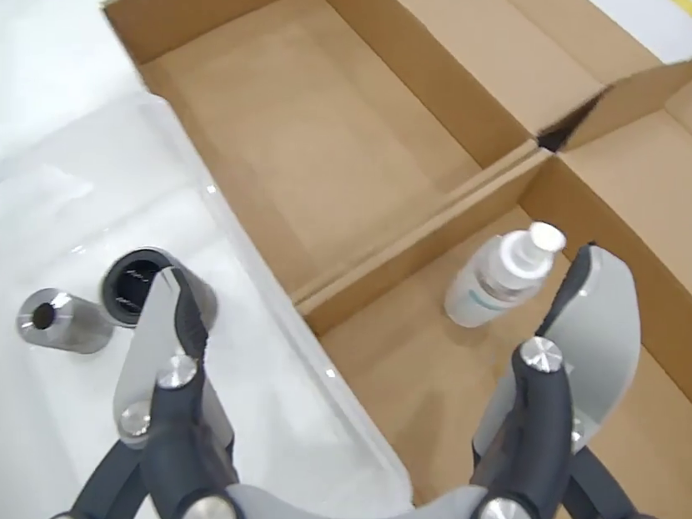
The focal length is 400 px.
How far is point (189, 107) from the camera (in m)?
0.365
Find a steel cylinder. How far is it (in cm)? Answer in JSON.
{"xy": [59, 320], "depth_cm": 25.0}
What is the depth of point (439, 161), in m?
0.350
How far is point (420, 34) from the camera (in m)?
0.327
